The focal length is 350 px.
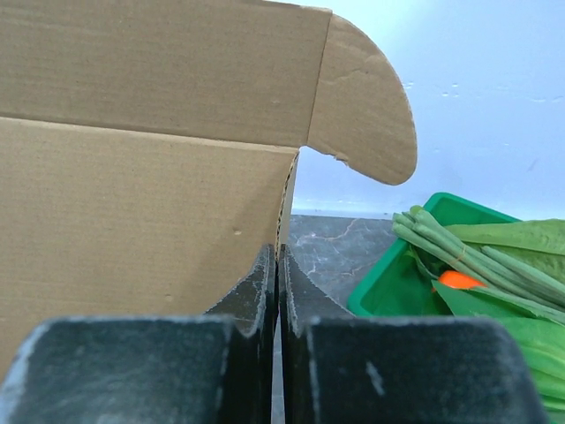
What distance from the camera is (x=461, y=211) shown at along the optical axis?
1.438ft

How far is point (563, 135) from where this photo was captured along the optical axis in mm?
451

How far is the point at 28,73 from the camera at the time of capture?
0.142 m

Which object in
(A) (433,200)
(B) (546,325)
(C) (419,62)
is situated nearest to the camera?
(B) (546,325)

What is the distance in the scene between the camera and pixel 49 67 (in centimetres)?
14.1

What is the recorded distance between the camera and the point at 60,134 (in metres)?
0.156

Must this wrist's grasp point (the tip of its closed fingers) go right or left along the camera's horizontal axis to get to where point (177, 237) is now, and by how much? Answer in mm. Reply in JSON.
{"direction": "left", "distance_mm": 51}

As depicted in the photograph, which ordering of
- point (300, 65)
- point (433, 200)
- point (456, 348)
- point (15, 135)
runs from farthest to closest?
point (433, 200)
point (15, 135)
point (300, 65)
point (456, 348)

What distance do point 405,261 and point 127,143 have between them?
1.055 ft

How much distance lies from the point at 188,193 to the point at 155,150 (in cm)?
2.5

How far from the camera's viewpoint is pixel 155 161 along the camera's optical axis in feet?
0.529

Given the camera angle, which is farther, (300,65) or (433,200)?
(433,200)

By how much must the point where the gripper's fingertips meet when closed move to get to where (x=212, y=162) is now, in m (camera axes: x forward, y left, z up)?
(0.011, 0.030, 0.042)

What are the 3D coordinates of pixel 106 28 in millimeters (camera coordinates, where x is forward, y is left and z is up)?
(132, 68, 71)

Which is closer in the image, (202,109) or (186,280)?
(202,109)

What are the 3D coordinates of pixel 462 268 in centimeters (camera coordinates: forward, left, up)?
(37.1, -19.6, -6.0)

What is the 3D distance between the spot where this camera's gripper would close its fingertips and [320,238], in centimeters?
32.8

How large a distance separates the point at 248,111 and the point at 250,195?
1.57 inches

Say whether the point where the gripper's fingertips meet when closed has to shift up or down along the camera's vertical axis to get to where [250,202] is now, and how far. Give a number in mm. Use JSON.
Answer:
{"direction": "up", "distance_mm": 23}

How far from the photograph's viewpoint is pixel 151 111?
151 mm

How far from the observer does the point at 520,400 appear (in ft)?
0.096

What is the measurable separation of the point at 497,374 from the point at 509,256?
1.310 ft

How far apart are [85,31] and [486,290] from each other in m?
0.368

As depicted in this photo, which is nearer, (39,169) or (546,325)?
(39,169)

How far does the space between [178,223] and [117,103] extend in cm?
6.2

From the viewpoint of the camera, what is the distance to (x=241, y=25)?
0.130m

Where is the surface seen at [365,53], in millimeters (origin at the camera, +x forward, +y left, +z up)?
(131, -32, 61)
